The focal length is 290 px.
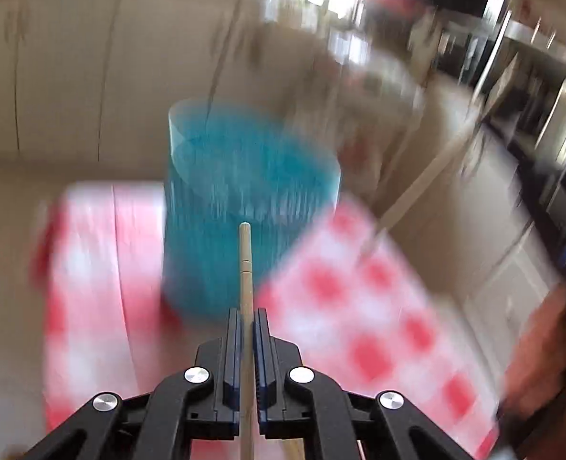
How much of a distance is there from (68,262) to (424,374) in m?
0.451

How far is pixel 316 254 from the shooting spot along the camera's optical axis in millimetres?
420

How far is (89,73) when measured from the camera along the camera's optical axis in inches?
27.85

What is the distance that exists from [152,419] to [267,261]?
0.158m

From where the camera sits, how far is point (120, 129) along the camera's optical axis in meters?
0.877

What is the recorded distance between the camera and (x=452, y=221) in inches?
34.25

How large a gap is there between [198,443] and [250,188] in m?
0.228

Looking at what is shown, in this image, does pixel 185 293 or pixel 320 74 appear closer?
pixel 185 293

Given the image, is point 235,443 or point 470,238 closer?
point 235,443

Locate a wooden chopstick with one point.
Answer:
[246,315]

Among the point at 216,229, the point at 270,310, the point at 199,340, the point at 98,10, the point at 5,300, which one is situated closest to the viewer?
the point at 216,229

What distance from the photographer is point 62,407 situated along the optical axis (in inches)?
5.85

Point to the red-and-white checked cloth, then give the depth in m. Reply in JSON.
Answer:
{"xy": [364, 315], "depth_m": 0.368}

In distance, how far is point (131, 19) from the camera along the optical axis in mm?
636

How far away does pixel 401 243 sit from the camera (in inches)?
42.58

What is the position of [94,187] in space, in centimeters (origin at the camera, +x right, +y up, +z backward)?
(-69.4, 16.6, -92.3)

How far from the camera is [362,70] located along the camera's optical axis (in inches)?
27.00

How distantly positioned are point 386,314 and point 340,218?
196 mm

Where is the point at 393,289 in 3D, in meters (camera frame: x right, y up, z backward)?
(0.174, -0.090, -0.431)

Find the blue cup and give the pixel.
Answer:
(245, 200)
